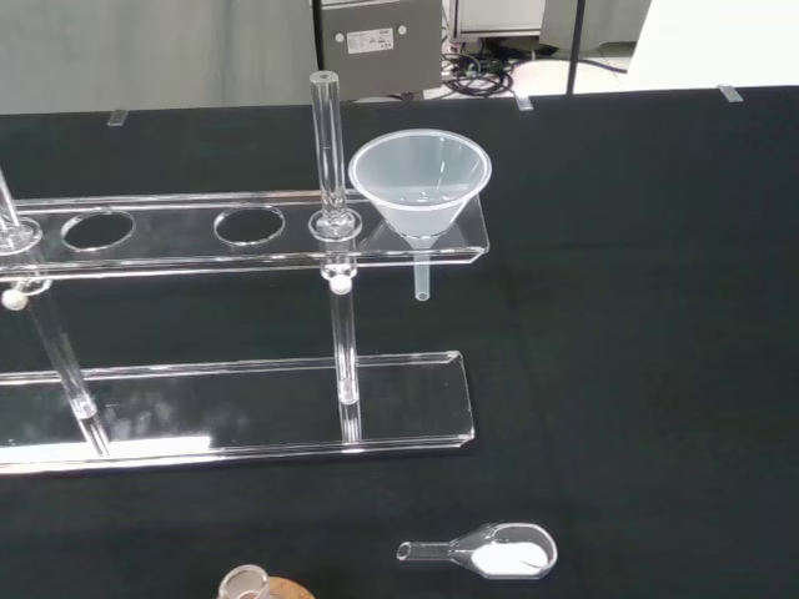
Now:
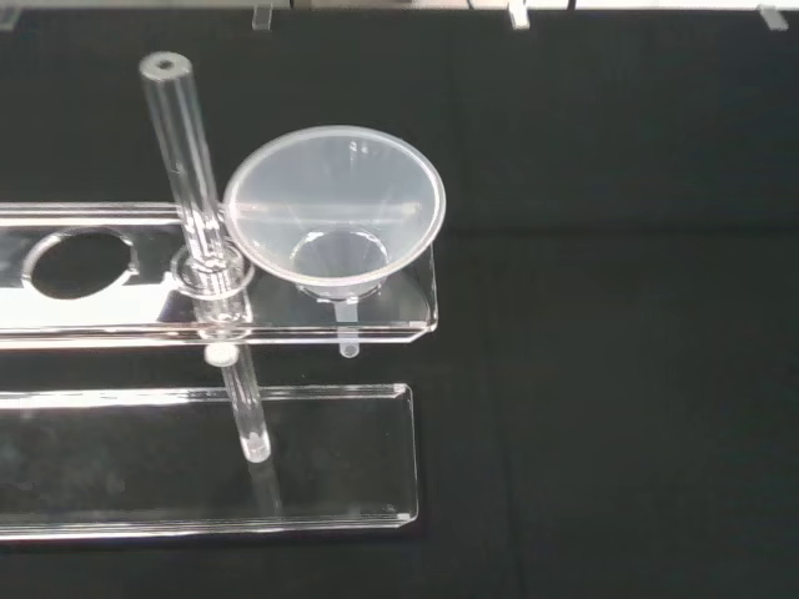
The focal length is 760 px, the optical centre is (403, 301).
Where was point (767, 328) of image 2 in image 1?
[739, 307]
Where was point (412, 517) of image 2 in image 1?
[470, 436]
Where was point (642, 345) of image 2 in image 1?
[640, 321]
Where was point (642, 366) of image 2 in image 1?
[641, 335]
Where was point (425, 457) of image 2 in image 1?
[476, 400]
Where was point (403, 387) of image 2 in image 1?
[456, 353]
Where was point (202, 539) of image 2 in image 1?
[311, 458]
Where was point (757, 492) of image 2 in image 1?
[737, 415]
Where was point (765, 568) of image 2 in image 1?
[748, 465]
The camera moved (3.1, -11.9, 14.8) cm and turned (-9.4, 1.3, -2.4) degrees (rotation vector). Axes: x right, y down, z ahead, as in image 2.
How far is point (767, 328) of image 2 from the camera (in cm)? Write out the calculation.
Same point in image 1: (739, 307)
Lens distortion: small
Corrected for the turn = (739, 307) rotated by (9.4, -1.3, 2.4) degrees = (724, 196)
Parallax in y = 196 - 328 = -132 px
Pixels from centre = 196 - 301 = -105 px
Depth = (focal length * move down - pixels from centre * move ahead) / parallax = (760 * (-11.9) - (-105) * 14.8) / (-132) = (-9044 - (-1554)) / (-132) = -7490 / (-132) = 56.7 cm
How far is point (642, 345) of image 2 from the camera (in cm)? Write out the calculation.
Same point in image 1: (640, 321)
Lens distortion: small
Corrected for the turn = (640, 321) rotated by (9.4, -1.3, 2.4) degrees = (625, 206)
Parallax in y = 206 - 345 = -139 px
Pixels from centre = 206 - 301 = -95 px
Depth = (focal length * move down - pixels from centre * move ahead) / parallax = (760 * (-11.9) - (-95) * 14.8) / (-139) = (-9044 - (-1406)) / (-139) = -7638 / (-139) = 54.9 cm
